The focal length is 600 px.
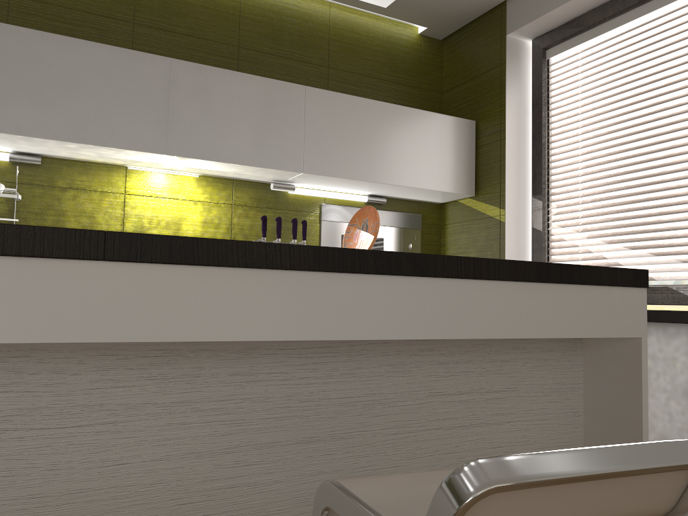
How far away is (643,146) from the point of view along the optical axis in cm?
266

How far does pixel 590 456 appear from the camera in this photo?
683 millimetres

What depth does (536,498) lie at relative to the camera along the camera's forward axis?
686 mm

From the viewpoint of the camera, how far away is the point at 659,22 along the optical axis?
430 inches

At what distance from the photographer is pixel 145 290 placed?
1076 millimetres

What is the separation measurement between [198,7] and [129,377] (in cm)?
234

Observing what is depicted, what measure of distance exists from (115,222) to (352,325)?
6.16 ft

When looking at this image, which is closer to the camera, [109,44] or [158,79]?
[158,79]

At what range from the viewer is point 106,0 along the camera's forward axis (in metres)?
2.81

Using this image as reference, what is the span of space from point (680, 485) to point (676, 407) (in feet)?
5.67

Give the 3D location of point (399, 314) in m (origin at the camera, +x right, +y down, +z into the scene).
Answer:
(0.12, 0.12, 1.33)

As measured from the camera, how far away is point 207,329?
112 centimetres

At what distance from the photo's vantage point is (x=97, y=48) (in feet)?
8.08

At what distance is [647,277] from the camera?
5.65 feet

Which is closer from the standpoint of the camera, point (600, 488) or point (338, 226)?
point (600, 488)

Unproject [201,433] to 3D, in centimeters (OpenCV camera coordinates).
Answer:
(-31, 39, 131)

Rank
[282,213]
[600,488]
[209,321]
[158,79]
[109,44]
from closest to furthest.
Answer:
[600,488] → [209,321] → [158,79] → [109,44] → [282,213]

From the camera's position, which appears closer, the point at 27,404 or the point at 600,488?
the point at 600,488

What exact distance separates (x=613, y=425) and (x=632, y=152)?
34.1 ft

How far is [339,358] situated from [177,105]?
63.6 inches

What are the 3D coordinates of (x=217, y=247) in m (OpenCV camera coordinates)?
(-0.24, -0.02, 1.14)

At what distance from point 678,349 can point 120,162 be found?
97.8 inches

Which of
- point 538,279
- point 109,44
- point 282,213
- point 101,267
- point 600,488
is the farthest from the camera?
point 282,213
